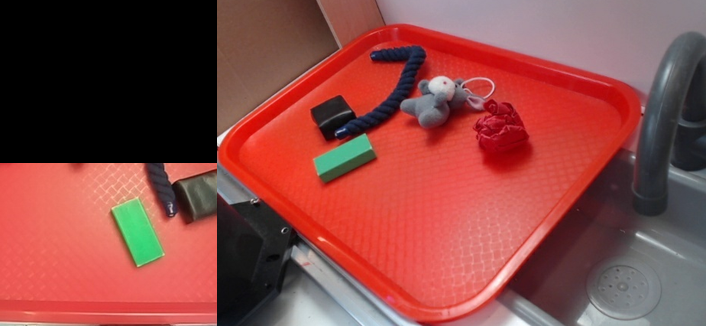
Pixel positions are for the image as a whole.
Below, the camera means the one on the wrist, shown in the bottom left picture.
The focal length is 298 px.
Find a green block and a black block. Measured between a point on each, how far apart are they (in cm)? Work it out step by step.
Green block: pixel (138, 233), depth ~ 28.6 cm
Black block: pixel (204, 195), depth ~ 28.4 cm
Difference in the image plane ~ 7.3 cm
Depth difference = 28.6 - 28.4 = 0.2 cm
Distance = sqrt(difference in the image plane**2 + depth difference**2) = sqrt(7.3**2 + 0.2**2) = 7.3 cm
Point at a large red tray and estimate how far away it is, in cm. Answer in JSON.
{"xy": [15, 266], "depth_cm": 29.4}
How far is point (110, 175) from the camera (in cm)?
30.5
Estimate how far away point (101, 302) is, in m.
0.289
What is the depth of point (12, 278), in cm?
29.2
